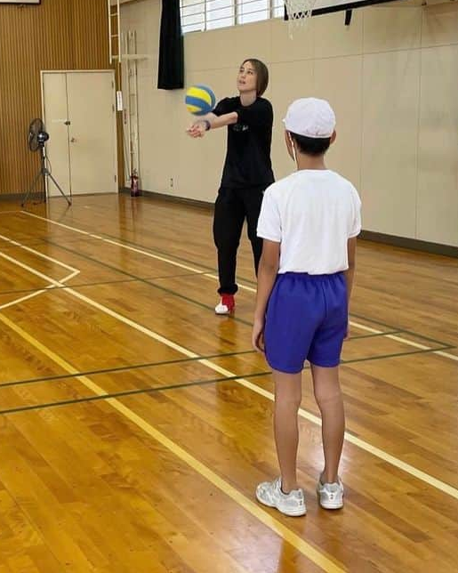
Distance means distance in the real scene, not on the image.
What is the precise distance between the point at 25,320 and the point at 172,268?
230 cm

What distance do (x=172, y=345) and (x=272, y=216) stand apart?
113 inches

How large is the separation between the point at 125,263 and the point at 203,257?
81cm

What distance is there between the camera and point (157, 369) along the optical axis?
215 inches

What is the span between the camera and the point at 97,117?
52.0ft

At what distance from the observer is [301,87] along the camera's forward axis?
11.1 m

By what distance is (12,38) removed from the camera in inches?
596

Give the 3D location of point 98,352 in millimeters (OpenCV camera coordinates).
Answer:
(-823, 416, 5820)

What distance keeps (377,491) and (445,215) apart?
5871 millimetres

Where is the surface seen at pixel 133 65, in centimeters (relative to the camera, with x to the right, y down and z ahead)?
(-160, -370, 1551)

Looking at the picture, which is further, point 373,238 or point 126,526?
point 373,238

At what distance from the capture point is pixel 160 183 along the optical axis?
1499 cm

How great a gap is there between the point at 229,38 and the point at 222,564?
10205mm

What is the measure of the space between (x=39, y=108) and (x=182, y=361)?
10812 mm

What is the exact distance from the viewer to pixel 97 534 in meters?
3.41

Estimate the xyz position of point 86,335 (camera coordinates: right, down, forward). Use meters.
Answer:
(-0.96, 0.33, 6.22)

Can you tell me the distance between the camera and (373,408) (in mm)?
4780

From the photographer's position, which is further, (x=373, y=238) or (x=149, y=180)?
(x=149, y=180)

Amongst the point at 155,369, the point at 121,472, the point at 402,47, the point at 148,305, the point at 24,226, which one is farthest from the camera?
the point at 24,226

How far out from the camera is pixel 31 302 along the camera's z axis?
23.9 feet

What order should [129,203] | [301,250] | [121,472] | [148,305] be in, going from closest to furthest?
[301,250], [121,472], [148,305], [129,203]

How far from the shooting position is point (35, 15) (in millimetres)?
15220

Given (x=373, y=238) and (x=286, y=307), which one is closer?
(x=286, y=307)
